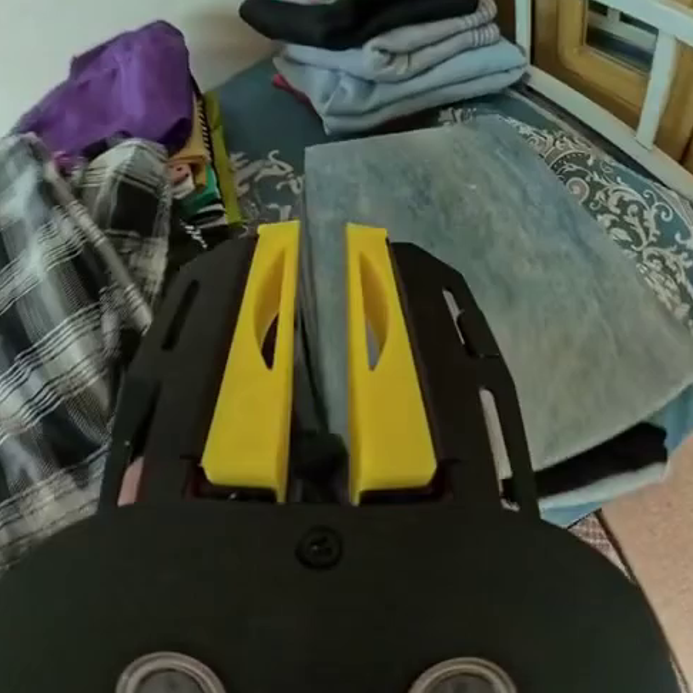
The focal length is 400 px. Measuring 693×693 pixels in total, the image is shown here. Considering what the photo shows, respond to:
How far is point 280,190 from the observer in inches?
17.59

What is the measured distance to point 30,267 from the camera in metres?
0.163

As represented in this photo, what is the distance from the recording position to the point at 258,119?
1.695 feet

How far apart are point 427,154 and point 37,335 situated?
0.316 metres

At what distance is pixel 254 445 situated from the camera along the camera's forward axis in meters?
0.068

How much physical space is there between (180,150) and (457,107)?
0.345 meters

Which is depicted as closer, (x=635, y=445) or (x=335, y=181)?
(x=635, y=445)

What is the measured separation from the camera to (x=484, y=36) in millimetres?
371

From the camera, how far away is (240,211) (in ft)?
1.436

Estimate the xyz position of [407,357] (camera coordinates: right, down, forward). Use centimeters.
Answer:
(1.2, 0.2, 8.2)

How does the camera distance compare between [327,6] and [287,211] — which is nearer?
[327,6]

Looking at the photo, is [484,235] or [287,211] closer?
[484,235]

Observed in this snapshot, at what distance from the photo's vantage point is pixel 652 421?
9.08 inches

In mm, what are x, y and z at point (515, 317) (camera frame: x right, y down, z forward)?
(112, -15, 256)

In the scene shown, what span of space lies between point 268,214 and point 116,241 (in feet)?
0.905

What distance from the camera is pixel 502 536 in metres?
0.055

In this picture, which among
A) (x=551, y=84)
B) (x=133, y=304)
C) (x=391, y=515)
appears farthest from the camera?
(x=551, y=84)

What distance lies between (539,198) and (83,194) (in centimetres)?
32.6

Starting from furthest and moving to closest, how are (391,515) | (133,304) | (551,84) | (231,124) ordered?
(231,124) > (551,84) > (133,304) > (391,515)

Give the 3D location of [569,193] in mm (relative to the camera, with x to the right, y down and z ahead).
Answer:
(191, -118, 293)

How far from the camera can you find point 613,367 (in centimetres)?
23.8

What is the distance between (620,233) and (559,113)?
0.670ft

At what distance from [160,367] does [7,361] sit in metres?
0.151
